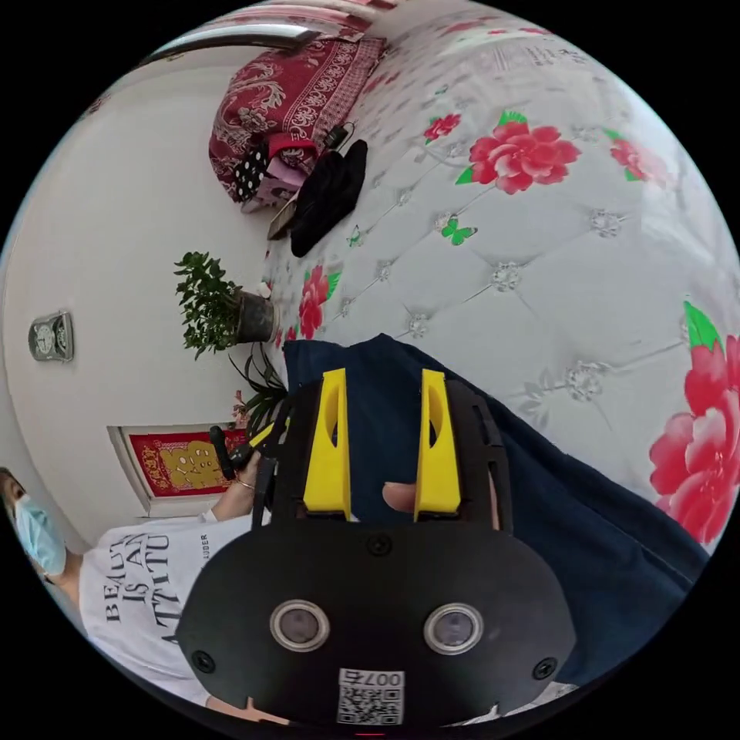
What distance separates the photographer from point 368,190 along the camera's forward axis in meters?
0.440

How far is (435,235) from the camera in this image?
296 mm

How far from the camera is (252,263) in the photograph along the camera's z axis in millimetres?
1299

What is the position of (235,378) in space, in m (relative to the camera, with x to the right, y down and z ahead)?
(-1.063, 0.001, 1.475)

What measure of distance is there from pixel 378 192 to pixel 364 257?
0.183m

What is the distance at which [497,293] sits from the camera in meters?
0.227

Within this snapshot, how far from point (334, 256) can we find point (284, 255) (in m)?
0.710

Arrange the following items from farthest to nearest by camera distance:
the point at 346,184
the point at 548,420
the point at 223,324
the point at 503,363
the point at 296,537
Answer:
1. the point at 223,324
2. the point at 346,184
3. the point at 503,363
4. the point at 548,420
5. the point at 296,537

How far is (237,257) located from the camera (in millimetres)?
1206

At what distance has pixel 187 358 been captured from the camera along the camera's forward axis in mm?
1196

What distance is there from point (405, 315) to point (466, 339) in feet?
0.398

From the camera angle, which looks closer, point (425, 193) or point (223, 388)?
point (425, 193)

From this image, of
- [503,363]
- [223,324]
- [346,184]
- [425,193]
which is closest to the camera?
[503,363]

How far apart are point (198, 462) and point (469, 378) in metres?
2.521

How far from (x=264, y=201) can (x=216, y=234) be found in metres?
0.423

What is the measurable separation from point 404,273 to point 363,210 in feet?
0.911

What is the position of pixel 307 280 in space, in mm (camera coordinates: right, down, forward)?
(-240, -357, 721)

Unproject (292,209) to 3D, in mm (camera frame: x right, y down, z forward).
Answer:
(-404, -848, 847)

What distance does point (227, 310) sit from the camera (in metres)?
0.917

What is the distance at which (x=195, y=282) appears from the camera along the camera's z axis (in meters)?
0.734

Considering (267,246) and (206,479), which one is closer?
(267,246)

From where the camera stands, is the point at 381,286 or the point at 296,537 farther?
the point at 381,286

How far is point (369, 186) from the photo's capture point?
43.8 centimetres
